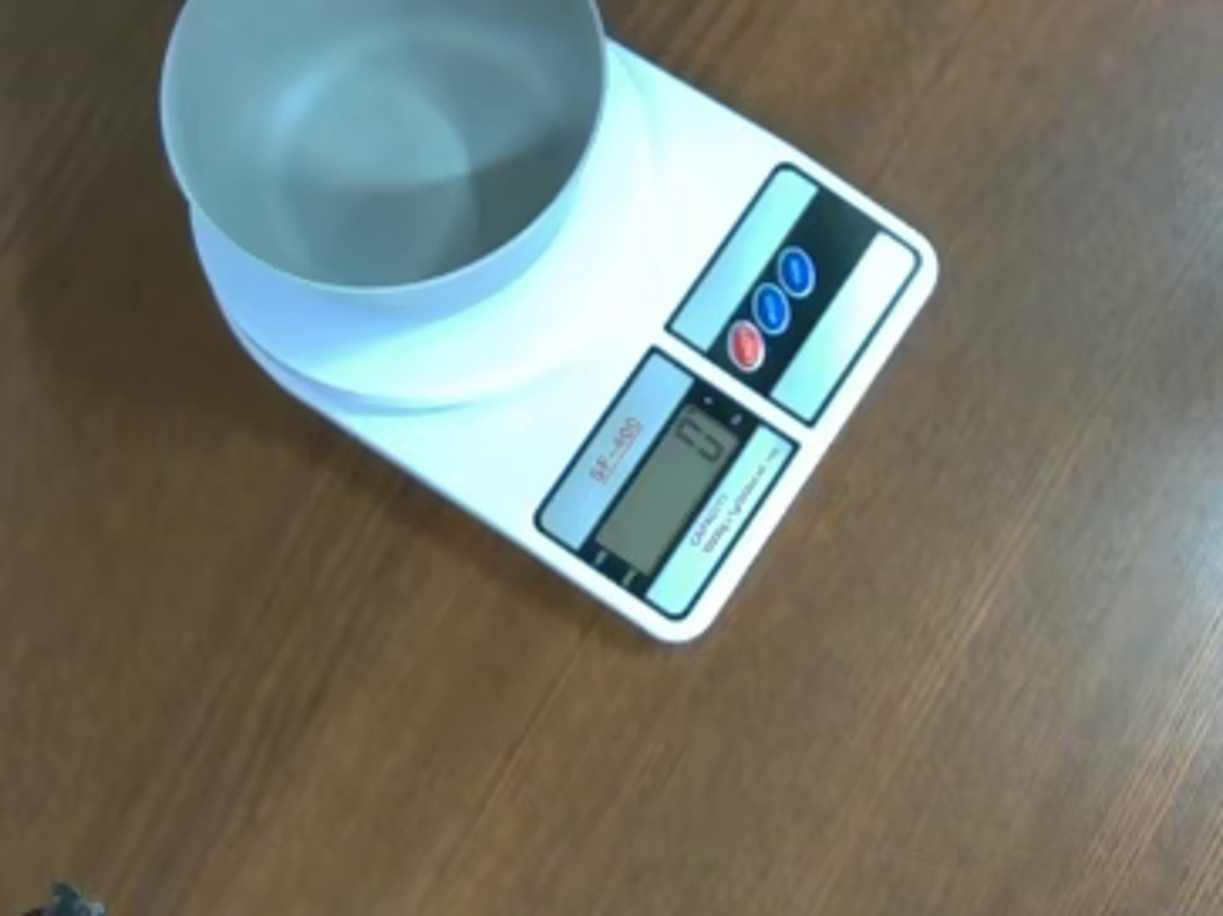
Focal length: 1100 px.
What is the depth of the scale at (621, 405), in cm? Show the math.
Physical span ≈ 15.3 cm
Edges: (416, 477), (679, 82)
Span in pixels = √((679 − 416)² + (477 − 82)²) = 475 px
Depth = focal length × physical span ÷ span in pixels = 1100 × 15.3 ÷ 475 = 35.4 cm
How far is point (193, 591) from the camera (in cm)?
35.7
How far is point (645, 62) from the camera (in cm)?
35.2
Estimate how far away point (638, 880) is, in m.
0.336
